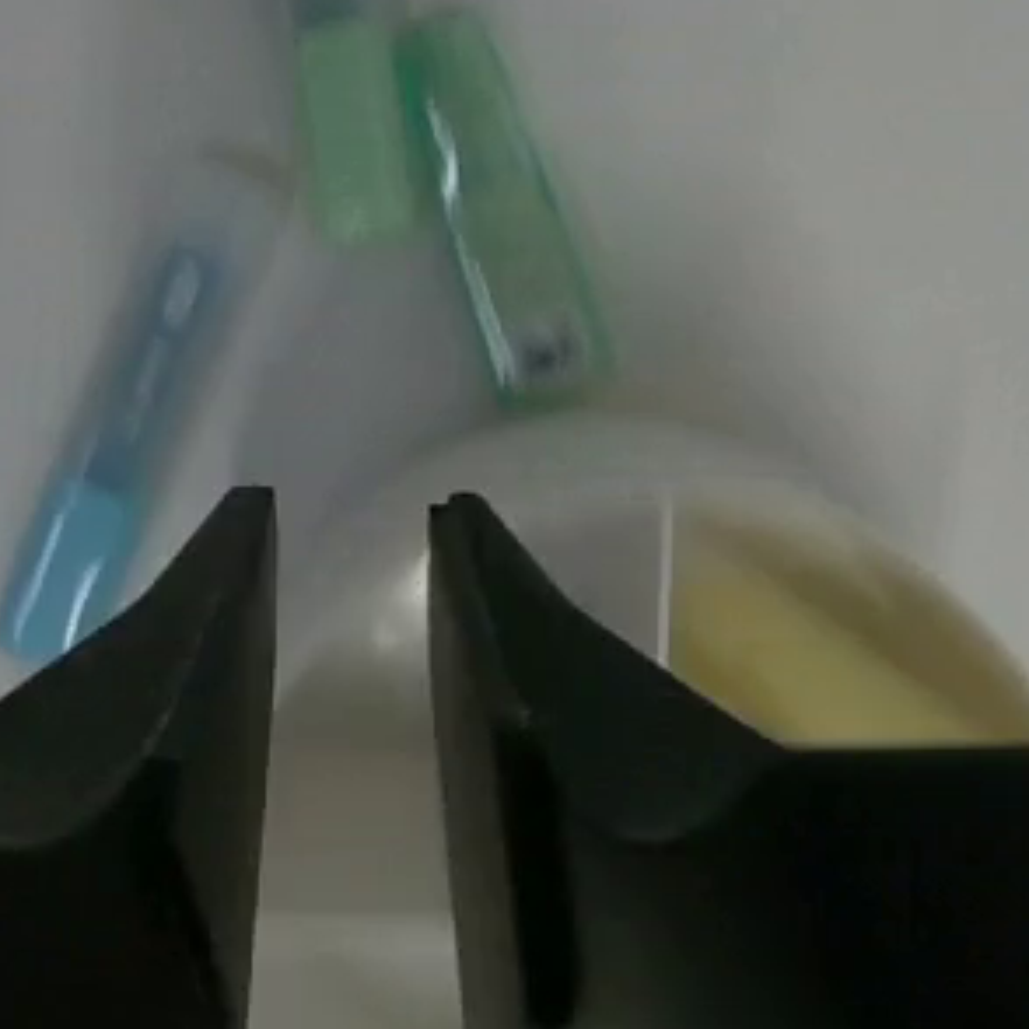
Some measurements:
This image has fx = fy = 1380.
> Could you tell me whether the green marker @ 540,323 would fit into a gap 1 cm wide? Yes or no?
no
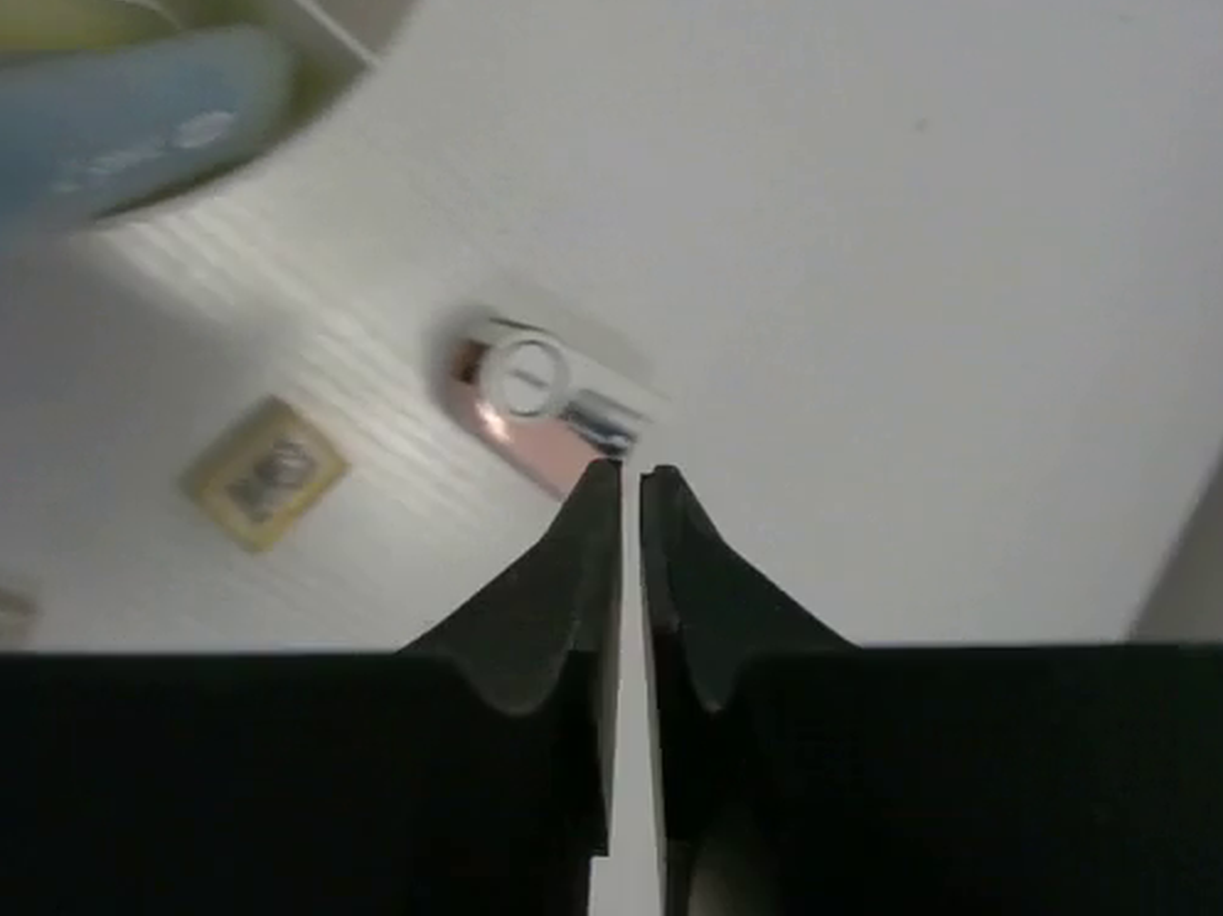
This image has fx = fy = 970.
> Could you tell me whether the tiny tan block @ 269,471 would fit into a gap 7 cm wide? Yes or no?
yes
